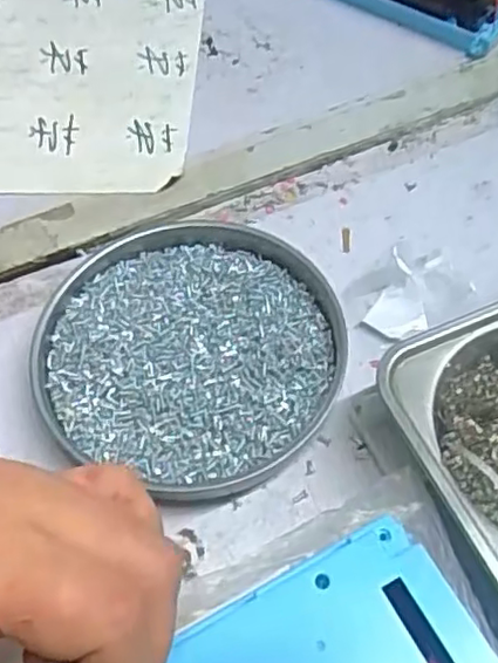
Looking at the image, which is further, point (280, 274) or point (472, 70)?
point (472, 70)

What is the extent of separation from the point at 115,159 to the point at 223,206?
7.3 centimetres

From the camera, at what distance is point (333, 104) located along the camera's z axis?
433 millimetres

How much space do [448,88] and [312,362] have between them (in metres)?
0.218

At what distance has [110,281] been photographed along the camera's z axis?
35.6 centimetres

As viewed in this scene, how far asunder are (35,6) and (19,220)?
0.670 ft

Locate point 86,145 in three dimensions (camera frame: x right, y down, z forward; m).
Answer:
(-0.096, -0.110, 0.427)

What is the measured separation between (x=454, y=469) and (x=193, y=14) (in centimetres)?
36.3

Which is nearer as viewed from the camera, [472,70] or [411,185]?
[411,185]

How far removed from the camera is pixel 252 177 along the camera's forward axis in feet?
1.335

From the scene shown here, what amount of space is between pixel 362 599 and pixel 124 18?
1.369 feet

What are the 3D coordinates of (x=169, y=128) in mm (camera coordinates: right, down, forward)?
(-47, -121, 429)

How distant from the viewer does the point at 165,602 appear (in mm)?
191

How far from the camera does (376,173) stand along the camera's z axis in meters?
0.411

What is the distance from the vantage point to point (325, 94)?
436 millimetres

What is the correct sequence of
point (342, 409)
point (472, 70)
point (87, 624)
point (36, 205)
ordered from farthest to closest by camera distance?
1. point (472, 70)
2. point (36, 205)
3. point (342, 409)
4. point (87, 624)

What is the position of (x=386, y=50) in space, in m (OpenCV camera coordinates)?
(0.088, -0.180, 0.457)

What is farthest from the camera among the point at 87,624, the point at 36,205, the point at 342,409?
the point at 36,205

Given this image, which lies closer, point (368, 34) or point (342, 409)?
point (342, 409)

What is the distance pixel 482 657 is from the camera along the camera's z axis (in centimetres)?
22.3

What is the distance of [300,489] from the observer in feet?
1.025

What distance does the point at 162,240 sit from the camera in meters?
0.368

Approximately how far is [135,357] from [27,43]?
0.861 feet
